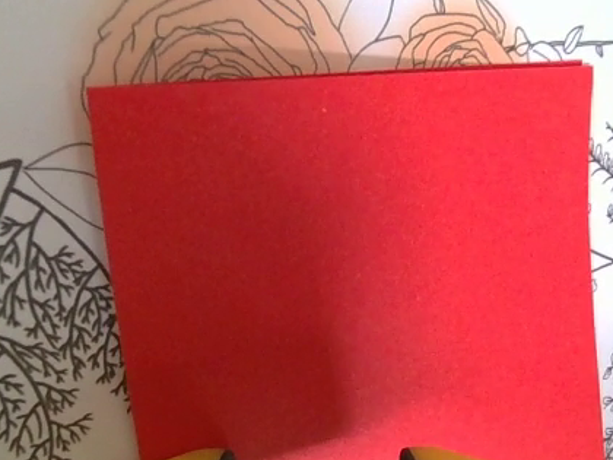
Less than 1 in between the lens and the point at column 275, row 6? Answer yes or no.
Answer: no
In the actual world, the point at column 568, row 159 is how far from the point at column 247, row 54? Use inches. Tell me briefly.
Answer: Best guess: 2.7 in.
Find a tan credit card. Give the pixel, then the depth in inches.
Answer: I can't answer that: there isn't a tan credit card in the photo.
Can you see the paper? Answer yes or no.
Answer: yes
